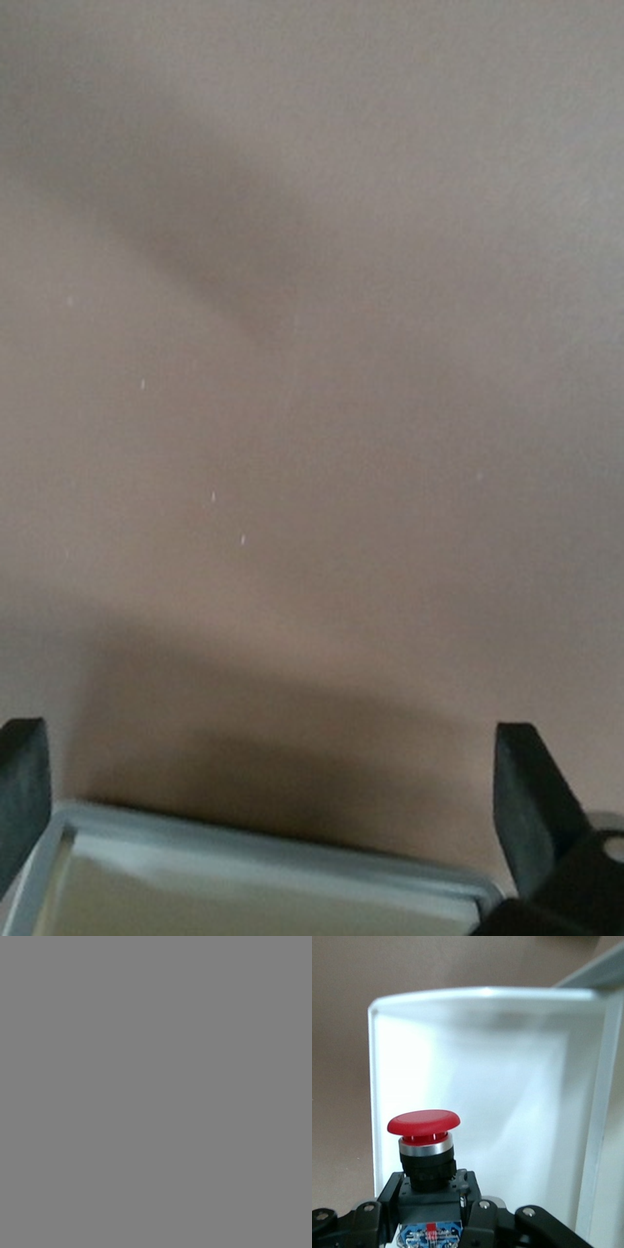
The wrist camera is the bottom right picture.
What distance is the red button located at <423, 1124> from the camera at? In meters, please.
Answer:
0.131 m.
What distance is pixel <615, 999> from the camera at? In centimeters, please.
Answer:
18.6 cm.
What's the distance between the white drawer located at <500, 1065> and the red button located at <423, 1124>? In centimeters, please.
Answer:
12.3 cm.
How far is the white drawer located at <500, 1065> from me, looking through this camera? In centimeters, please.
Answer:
23.4 cm.
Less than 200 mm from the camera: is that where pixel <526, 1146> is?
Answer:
No.
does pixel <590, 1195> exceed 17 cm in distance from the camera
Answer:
Yes.
